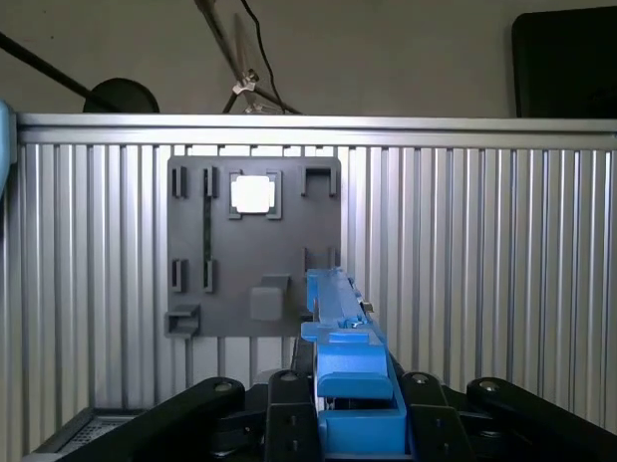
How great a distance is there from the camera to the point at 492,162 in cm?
49.3

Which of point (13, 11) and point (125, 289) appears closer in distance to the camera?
point (125, 289)

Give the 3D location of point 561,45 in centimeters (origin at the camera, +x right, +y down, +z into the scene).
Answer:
(82.6, -60.7, 127.7)

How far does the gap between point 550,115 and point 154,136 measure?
4.167 feet

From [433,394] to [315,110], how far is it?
1310 mm

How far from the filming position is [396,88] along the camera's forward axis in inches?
52.97

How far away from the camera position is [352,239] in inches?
19.07

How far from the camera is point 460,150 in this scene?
19.40 inches

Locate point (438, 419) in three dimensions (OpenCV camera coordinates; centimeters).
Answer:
(3.0, 4.4, 9.0)

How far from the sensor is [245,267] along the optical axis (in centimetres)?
47.4

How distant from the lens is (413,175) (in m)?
0.490

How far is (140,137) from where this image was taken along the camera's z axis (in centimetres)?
47.9

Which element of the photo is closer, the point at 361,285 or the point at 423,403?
the point at 423,403

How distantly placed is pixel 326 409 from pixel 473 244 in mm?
434

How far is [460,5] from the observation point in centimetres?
136.9

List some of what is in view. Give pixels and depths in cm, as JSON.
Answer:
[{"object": "disk", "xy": [344, 352], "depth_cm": 11.0}]

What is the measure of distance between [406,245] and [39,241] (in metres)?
0.448

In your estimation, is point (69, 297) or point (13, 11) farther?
point (13, 11)
